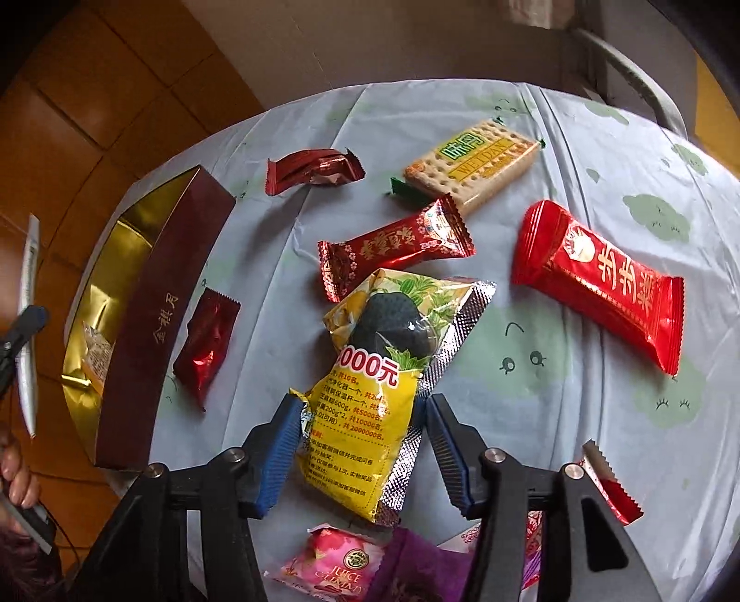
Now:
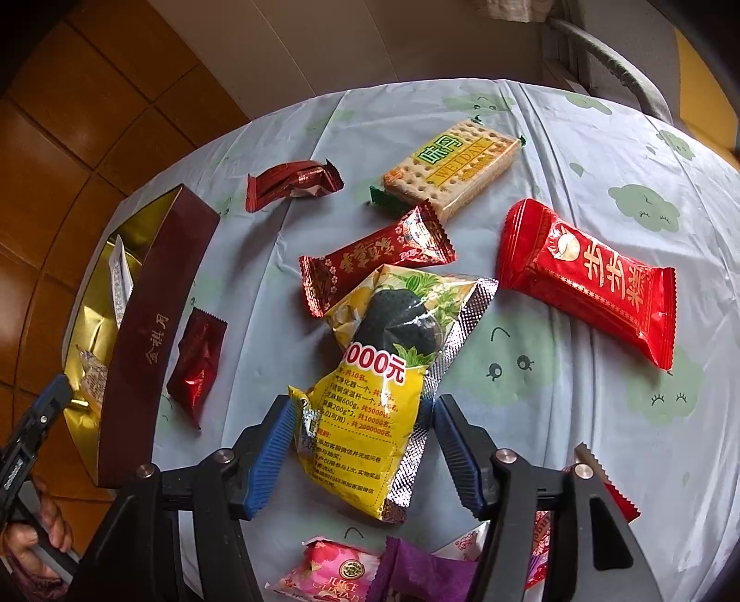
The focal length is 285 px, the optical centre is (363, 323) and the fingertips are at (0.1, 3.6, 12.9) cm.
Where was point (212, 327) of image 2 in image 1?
[224, 307]
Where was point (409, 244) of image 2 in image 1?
[429, 235]
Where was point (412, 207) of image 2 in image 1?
[433, 199]
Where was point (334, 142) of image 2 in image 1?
[356, 133]
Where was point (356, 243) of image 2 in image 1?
[377, 231]
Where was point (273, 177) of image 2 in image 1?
[293, 162]
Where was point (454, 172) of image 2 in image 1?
[476, 168]
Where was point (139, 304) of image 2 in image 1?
[148, 284]
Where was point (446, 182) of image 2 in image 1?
[467, 178]
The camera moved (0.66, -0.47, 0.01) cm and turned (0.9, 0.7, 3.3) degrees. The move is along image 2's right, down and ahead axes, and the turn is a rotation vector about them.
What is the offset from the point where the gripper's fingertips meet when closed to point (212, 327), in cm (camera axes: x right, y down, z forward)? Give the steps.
Same point in image 1: (224, 307)
Lens distortion: too large to triangulate
Depth ≈ 16.1 cm
Right of the camera ≈ -9.5 cm
Down from the camera ≈ 0.2 cm
From the fingertips = (right, down, depth) − fingertips = (-9.5, 0.2, 16.1) − (0.1, 3.6, 12.9) = (-9.6, -3.4, 3.2) cm
Would closing now pinch that exact spot? no
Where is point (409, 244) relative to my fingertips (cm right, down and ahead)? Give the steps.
Same point in image 1: (429, 235)
Lens distortion: too large to triangulate
Depth ≈ 13.7 cm
Right of the camera ≈ 2.3 cm
Down from the camera ≈ -4.0 cm
From the fingertips = (right, down, depth) − fingertips = (2.3, -4.0, 13.7) − (0.1, 3.6, 12.9) = (2.2, -7.6, 0.8) cm
Would closing now pinch that exact spot? no
